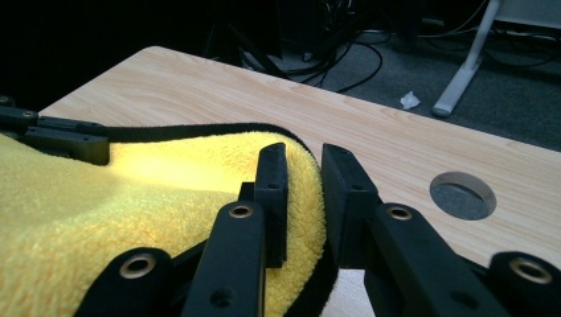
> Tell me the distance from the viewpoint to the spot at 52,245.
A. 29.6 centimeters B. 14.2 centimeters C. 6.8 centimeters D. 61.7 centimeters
C
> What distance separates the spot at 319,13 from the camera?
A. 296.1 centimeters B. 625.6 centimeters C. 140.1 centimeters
C
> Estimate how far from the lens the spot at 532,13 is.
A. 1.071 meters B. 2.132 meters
A
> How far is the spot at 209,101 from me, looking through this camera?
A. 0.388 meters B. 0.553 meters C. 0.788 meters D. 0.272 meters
A
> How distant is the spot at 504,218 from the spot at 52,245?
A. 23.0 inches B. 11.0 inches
B
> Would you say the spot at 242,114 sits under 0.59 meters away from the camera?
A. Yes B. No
A
